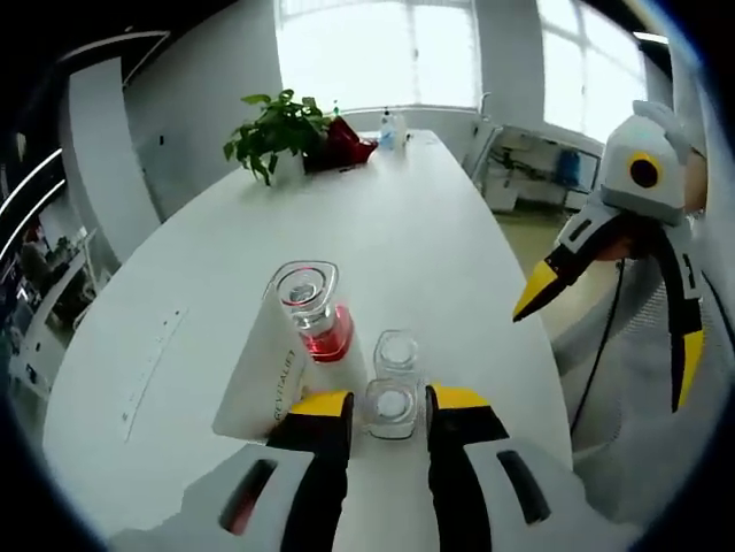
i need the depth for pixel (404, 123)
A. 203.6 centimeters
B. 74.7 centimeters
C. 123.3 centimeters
C. 123.3 centimeters
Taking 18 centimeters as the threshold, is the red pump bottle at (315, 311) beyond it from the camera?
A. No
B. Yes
A. No
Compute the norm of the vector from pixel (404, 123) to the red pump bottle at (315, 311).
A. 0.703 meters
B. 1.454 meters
B. 1.454 meters
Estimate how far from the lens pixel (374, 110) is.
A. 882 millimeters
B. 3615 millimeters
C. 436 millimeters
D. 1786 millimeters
D. 1786 millimeters
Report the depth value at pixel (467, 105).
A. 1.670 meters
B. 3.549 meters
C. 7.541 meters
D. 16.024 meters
A. 1.670 meters
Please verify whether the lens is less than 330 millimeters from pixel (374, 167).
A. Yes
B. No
B. No
